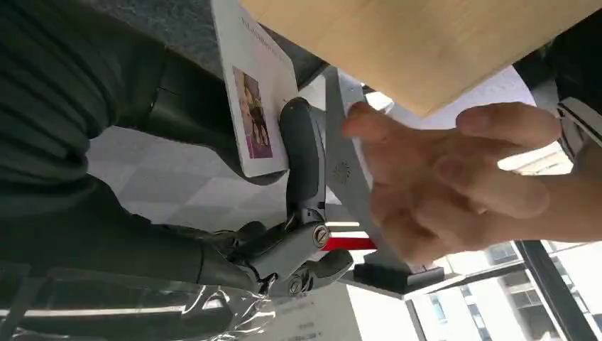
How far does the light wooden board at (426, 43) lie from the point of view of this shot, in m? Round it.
Approx. 0.39 metres
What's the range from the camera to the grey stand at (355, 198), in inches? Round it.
Approx. 50 inches
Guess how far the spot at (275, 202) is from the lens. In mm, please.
Approx. 3081 millimetres
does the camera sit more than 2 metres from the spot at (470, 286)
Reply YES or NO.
YES
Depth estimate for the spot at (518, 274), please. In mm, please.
Approx. 2898 millimetres
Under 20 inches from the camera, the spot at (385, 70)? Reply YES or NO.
YES
